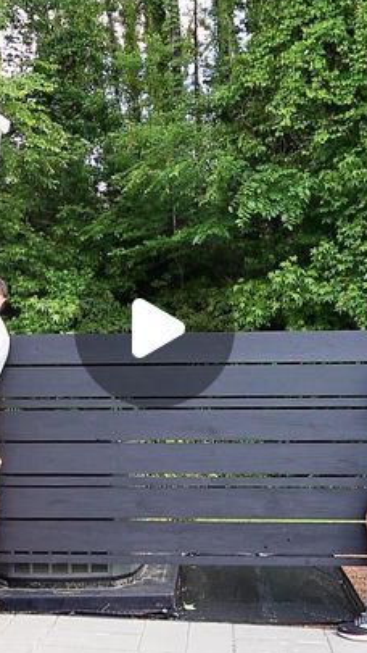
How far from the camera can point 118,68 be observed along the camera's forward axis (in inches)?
417

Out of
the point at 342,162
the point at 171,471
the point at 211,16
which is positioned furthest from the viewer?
the point at 211,16

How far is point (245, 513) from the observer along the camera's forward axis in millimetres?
3276

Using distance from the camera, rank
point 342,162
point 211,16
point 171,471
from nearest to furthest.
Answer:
point 171,471
point 342,162
point 211,16

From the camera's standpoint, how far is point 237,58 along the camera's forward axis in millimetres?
8512

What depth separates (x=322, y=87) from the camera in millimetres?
7831

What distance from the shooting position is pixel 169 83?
984cm

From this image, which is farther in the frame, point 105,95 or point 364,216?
point 105,95

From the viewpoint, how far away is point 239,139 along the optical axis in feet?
27.6

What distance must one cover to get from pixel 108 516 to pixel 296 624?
961 mm

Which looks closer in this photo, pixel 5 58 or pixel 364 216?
pixel 364 216

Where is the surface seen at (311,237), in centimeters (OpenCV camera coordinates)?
(146, -101, 838)

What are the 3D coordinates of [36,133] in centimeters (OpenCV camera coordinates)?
(-194, -254, 946)

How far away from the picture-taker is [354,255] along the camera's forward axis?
7.96m

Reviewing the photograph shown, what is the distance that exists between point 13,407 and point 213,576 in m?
1.43

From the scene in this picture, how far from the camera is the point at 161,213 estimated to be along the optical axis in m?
9.67

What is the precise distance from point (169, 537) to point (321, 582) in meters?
0.96

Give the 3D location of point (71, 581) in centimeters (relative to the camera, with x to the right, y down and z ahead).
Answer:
(-53, 120, 340)

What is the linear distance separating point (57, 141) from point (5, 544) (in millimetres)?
6811

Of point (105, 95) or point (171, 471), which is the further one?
point (105, 95)

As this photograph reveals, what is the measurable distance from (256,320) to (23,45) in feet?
17.7

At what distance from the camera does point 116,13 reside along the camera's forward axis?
37.1ft

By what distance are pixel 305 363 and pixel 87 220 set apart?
7398 millimetres
